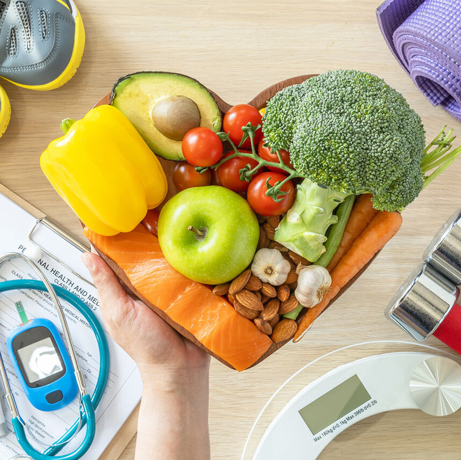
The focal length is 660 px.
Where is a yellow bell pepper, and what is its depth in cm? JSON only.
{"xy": [105, 170], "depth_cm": 50.7}
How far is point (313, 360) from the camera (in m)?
0.602
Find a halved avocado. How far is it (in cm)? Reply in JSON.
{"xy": [165, 108], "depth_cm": 51.0}
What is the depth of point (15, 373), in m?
0.595
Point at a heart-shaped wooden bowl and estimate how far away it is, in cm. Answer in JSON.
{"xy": [172, 192], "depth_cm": 56.2}
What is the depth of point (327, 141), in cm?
47.1
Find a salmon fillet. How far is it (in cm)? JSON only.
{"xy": [184, 298], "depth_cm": 52.6}
